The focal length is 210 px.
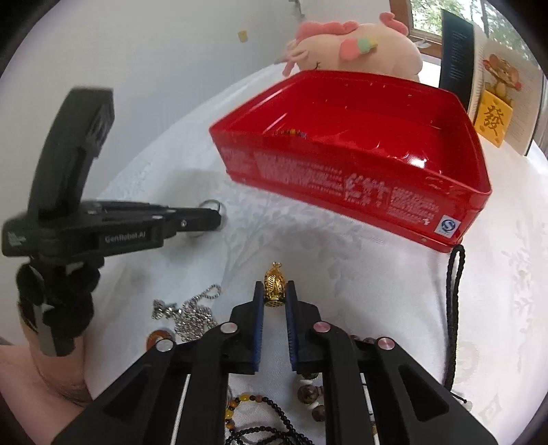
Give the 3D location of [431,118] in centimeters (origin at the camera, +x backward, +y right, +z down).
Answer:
(-21.2, 23.8, -17.2)

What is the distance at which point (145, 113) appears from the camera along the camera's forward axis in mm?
427

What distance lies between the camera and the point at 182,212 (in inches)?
5.92

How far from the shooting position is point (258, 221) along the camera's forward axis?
0.192 metres

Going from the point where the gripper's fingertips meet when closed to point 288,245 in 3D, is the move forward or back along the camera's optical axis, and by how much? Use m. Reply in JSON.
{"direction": "forward", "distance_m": 0.041}

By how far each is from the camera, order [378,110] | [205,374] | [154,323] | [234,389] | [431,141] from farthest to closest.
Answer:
[378,110] > [431,141] > [154,323] > [234,389] > [205,374]

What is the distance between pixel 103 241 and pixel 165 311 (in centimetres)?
10.3

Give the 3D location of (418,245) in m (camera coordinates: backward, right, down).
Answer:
(-0.140, 0.117, 0.010)

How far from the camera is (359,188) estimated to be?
14.0 cm

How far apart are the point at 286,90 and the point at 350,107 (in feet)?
0.364

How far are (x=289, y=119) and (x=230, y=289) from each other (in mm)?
263

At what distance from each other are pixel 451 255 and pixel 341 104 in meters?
0.296

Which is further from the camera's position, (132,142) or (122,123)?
(132,142)

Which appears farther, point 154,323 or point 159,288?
point 159,288

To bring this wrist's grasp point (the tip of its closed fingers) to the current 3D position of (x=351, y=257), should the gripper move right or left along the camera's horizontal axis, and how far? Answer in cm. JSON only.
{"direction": "right", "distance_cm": 5.8}

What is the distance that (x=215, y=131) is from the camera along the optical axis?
0.586 ft

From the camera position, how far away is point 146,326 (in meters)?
0.155

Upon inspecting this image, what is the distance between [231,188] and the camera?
0.752 ft

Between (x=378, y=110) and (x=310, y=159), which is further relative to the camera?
(x=378, y=110)

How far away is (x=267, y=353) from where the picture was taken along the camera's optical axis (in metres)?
0.125

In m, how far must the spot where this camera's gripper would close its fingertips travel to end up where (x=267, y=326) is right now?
0.030

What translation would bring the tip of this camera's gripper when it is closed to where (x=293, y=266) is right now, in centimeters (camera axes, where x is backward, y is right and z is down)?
(-2.9, 1.4, -1.2)

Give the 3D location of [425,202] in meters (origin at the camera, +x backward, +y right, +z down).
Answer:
(-0.111, 0.100, -0.020)

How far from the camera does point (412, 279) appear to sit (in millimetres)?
127

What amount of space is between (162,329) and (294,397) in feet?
0.399

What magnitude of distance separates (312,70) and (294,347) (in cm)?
37.0

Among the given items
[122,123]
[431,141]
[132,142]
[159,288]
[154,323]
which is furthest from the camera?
[132,142]
